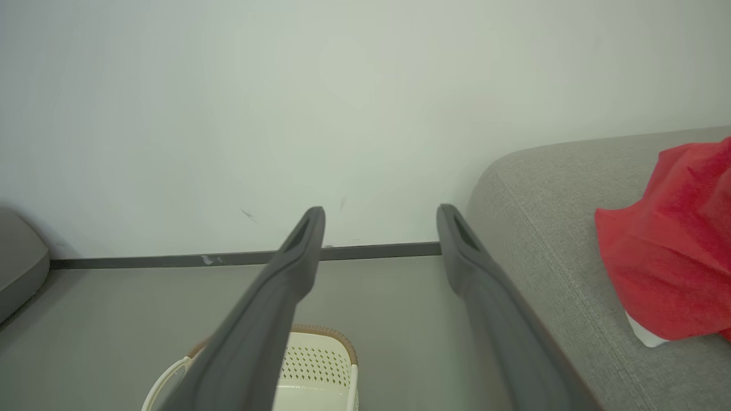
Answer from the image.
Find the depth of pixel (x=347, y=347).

0.431 m or so.

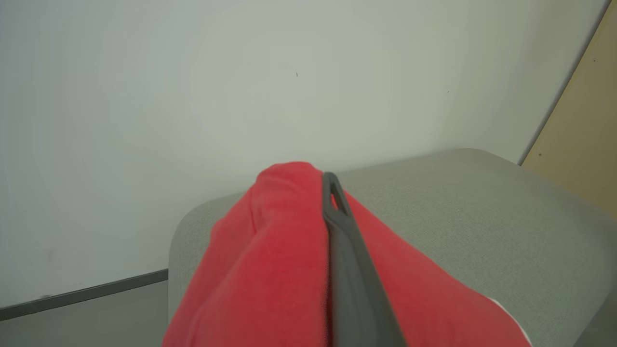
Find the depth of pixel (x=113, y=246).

0.619 m or so.

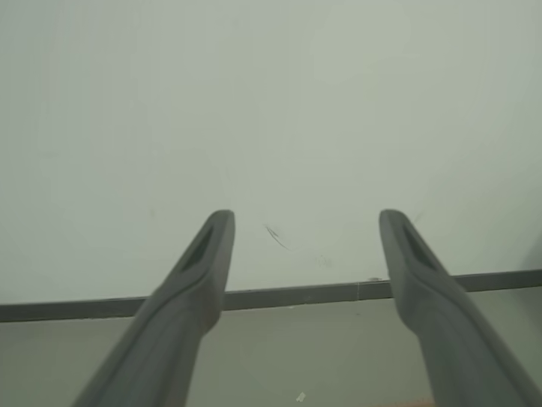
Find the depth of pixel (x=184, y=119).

0.564 m or so.

